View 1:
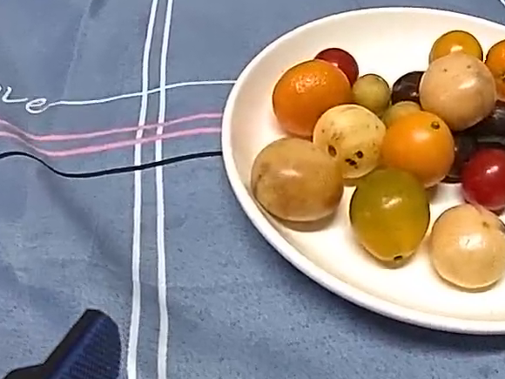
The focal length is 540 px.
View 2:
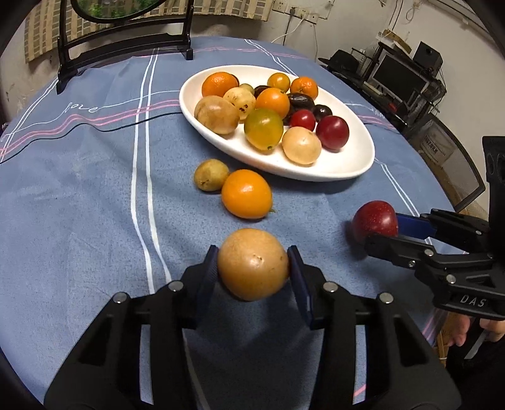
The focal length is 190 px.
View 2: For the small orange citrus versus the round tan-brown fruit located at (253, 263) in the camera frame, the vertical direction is up.
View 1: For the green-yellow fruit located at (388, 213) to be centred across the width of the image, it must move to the left.
